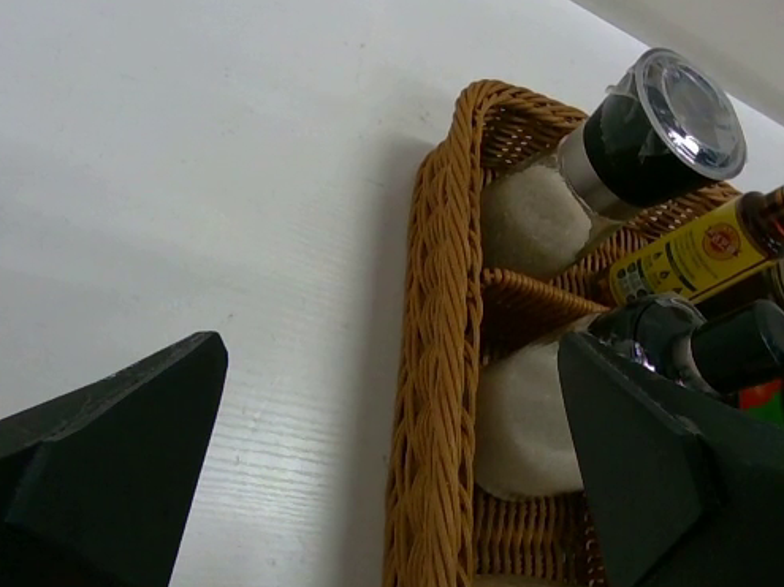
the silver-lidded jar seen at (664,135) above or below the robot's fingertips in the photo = above
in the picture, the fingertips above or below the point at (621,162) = below
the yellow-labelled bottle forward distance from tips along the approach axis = 119 millimeters
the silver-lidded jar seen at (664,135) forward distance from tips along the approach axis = 109 millimeters
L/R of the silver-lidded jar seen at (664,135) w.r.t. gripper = right
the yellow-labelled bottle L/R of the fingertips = right
